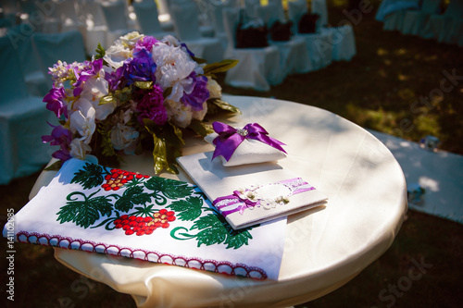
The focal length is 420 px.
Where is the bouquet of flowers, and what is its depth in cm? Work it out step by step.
Position in the image: (133, 101)
Edge pixels: (43, 136), (235, 64)
Size in the image = sqrt((235 - 43)**2 + (136 - 64)**2) = 205 px
Real size ~ 51.1 cm
Depth = focal length * real size / size in the image = 420 * 51.1 / 205 = 104.7 cm
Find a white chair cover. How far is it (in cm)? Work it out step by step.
Position in the image: (250, 59)
Edge pixels: (223, 9), (268, 90)
Size in the image = sqrt((268 - 223)**2 + (90 - 9)**2) = 93 px
Real size ~ 77.0 cm
Depth = focal length * real size / size in the image = 420 * 77.0 / 93 = 347.7 cm
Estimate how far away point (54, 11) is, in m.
4.17
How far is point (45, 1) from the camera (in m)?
4.10
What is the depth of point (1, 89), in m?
2.15
